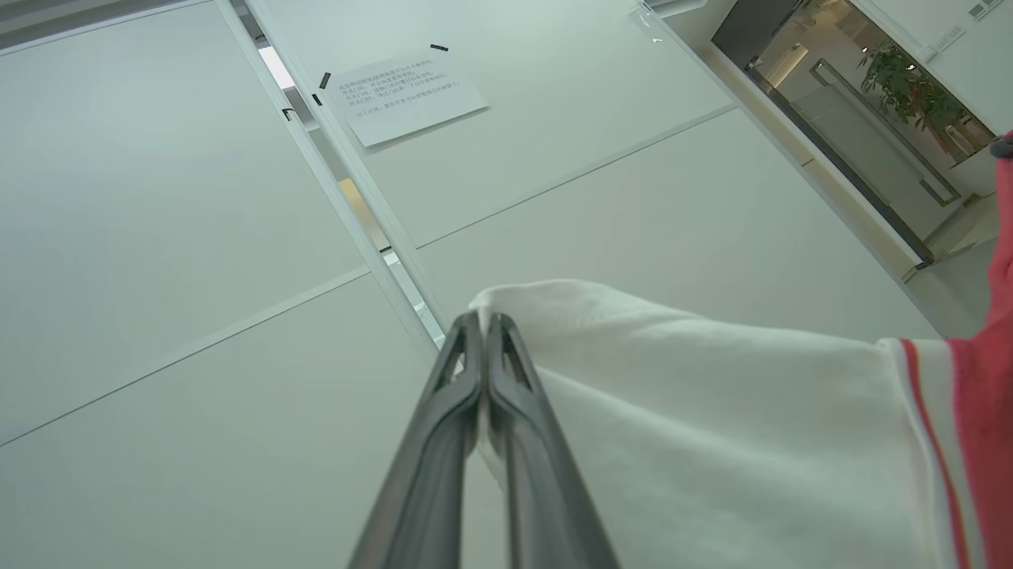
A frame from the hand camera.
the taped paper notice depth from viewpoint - 29.4 inches
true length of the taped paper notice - 9.6 inches
